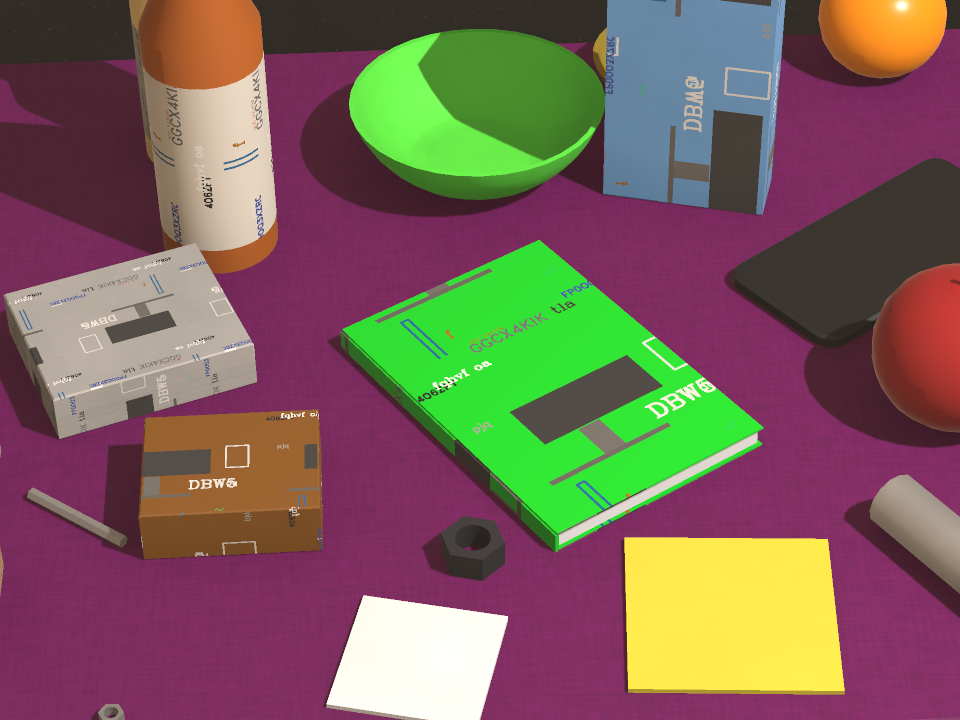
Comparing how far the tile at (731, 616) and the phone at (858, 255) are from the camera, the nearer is the tile.
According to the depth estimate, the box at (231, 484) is 1.2 m from the camera.
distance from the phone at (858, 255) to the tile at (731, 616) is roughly 0.3 m
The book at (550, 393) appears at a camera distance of 1.2 m.
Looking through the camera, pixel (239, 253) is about 1.3 m away.
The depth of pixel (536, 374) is 1.3 m.
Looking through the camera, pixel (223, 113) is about 1.3 m away.
